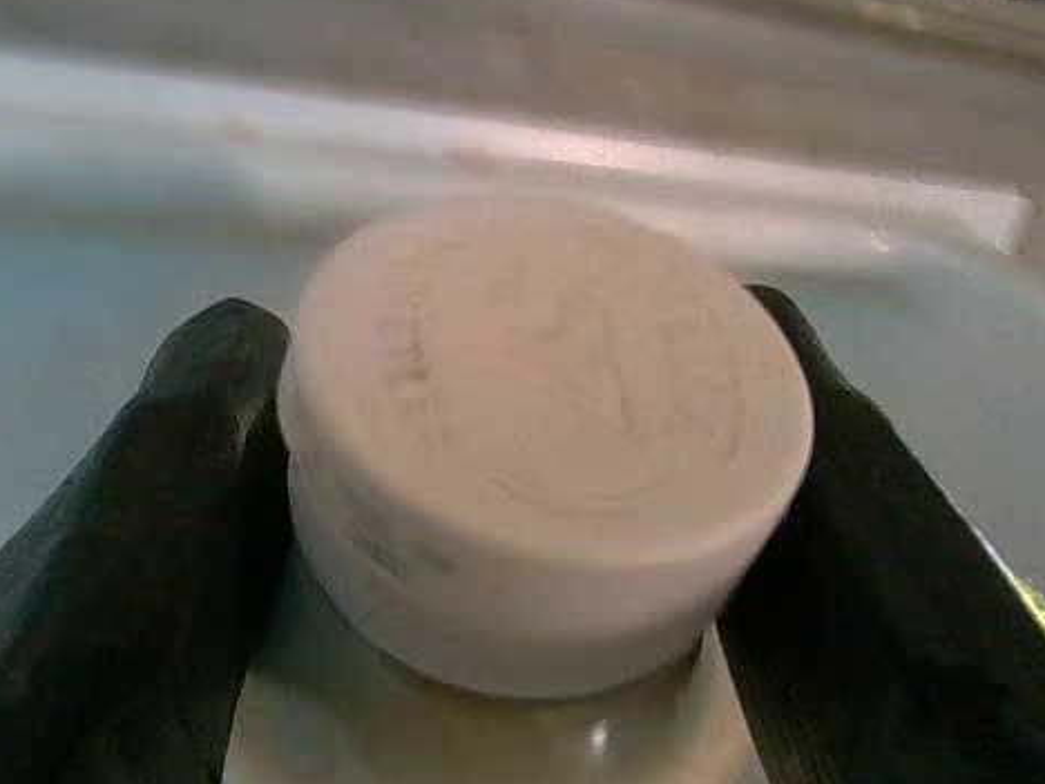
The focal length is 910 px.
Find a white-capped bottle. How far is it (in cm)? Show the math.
Pixel: (552, 427)
Edges: (296, 528), (758, 547)
Span in the image = sqrt((758 - 296)^2 + (547 - 528)^2) = 462 px
Physical span ≈ 3.2 cm
Depth = focal length * physical span / span in the image = 910 * 3.2 / 462 = 6.3 cm
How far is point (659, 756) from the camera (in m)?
0.07
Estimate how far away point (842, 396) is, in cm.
7.1
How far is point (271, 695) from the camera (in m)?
0.07
